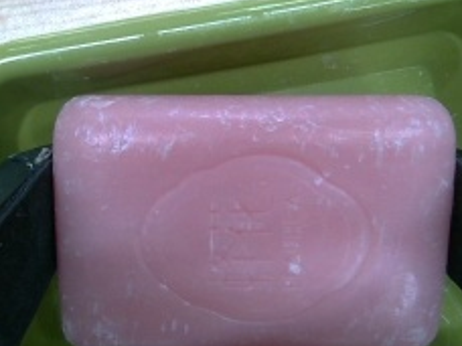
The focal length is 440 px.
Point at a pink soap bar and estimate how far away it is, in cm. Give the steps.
Pixel: (252, 209)
Opposite edges: (57, 225), (448, 225)
Apparent size = 448 - 57 = 391 px
Real size ≈ 6.8 cm
Depth = focal length × real size / apparent size = 440 × 6.8 / 391 = 7.7 cm
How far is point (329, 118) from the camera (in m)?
0.071
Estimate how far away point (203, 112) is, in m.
0.072
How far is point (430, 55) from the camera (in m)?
0.104
